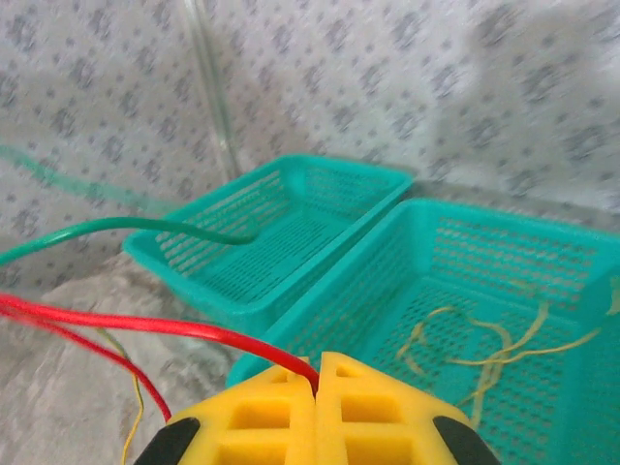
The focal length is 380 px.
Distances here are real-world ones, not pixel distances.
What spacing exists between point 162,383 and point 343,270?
0.793ft

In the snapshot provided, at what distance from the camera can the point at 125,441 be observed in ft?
1.206

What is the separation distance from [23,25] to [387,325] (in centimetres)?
65.9

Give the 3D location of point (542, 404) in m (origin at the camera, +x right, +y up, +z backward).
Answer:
(0.212, -0.157, -0.343)

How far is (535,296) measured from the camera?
1.432ft

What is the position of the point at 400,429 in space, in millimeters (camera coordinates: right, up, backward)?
(14, -32, -60)

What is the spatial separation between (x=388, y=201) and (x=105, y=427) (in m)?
0.411

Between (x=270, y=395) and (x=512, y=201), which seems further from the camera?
(x=512, y=201)

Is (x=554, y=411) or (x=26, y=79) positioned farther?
(x=26, y=79)

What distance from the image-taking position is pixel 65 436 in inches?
14.94

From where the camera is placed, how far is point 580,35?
40.1cm

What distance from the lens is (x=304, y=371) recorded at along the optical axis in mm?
82

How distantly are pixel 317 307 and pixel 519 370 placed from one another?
21.5 cm

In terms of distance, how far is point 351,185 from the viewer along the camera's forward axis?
0.628m

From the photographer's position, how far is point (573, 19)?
15.70 inches

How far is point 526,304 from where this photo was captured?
1.455 feet

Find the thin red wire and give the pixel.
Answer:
(127, 321)

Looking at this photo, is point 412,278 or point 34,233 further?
point 34,233
